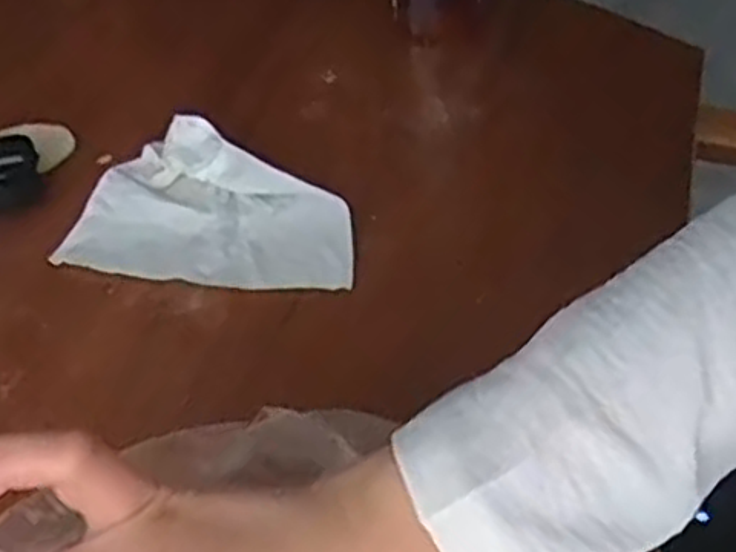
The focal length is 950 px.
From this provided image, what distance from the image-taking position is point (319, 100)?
2.113 ft

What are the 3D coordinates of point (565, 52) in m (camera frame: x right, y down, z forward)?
(0.143, -0.162, 0.683)

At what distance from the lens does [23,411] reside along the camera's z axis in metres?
0.457

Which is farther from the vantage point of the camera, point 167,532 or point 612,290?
point 612,290

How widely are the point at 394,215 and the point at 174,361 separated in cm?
15.4

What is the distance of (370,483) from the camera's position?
0.934ft

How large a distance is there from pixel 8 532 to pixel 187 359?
0.699 ft

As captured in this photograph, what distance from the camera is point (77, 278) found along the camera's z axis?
1.714ft

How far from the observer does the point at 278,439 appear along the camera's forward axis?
325 millimetres

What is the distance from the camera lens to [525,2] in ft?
2.279

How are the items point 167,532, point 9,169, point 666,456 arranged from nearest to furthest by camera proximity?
point 167,532 < point 666,456 < point 9,169

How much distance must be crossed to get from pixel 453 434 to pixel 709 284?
0.096 meters

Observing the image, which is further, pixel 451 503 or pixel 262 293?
pixel 262 293

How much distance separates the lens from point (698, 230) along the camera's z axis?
1.051 feet

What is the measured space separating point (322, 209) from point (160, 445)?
8.86 inches

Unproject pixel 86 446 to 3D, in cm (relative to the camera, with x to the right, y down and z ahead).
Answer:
(-7.3, 4.5, 25.6)

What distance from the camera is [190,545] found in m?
0.263

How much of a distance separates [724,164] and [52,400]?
61.6cm

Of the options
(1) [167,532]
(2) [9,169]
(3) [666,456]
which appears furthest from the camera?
(2) [9,169]

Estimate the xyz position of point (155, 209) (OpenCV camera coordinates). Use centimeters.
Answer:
(-11.9, -3.8, 55.0)

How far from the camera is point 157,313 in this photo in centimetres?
49.7

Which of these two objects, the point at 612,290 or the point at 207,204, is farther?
the point at 207,204

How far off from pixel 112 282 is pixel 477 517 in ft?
0.987
